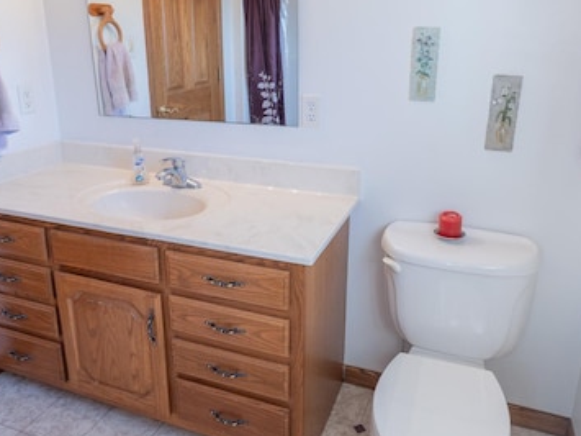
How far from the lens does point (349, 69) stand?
1685 mm

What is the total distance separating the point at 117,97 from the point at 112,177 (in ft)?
1.09

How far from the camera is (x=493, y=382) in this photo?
150 centimetres

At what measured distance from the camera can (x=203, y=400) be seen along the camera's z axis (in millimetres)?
1675

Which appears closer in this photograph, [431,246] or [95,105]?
[431,246]

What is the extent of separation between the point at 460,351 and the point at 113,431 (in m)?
1.26

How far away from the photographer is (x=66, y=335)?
1.83 meters

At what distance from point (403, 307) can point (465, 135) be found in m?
0.59

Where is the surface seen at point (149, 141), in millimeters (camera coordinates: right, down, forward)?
(-586, -320, 2079)

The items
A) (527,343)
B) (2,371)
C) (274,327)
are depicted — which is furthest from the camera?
(2,371)

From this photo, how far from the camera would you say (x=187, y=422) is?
5.72 ft

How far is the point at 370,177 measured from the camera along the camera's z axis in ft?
5.84

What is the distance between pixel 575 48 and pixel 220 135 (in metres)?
1.23

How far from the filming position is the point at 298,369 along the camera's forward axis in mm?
1500

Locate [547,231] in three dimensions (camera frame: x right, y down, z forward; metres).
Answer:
(0.83, 0.04, 1.64)

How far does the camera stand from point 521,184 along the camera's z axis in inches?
63.6

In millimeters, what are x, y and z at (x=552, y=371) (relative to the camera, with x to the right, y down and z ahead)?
(924, 536, 1805)

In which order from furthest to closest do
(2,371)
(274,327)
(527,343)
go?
(2,371)
(527,343)
(274,327)

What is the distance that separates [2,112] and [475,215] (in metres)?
1.75

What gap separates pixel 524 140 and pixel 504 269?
0.42m

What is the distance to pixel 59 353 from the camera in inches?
74.1
